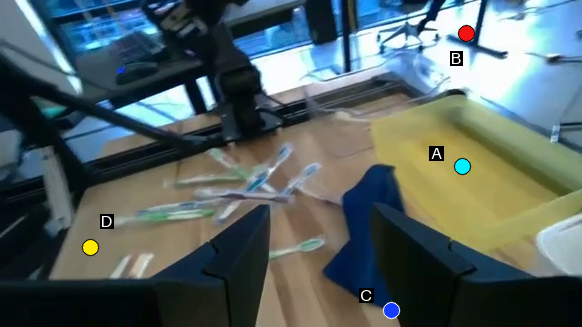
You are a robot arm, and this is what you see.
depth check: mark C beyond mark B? No
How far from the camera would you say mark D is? 46.5 cm
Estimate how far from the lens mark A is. 47.7 cm
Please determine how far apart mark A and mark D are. 61.2 cm
